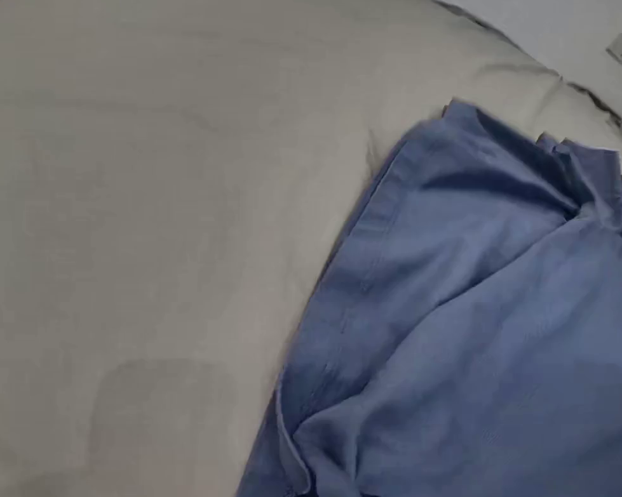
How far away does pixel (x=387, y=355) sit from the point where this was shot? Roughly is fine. 149 mm from the camera.
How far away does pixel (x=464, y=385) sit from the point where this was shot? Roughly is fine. 151 mm from the camera.
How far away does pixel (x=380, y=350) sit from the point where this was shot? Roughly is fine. 150 mm from the camera.
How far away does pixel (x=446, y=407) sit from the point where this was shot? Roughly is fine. 142 mm from the camera.
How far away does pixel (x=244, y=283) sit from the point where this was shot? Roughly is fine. 165 mm from the camera.
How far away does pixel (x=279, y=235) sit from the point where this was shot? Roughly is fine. 188 mm from the camera.
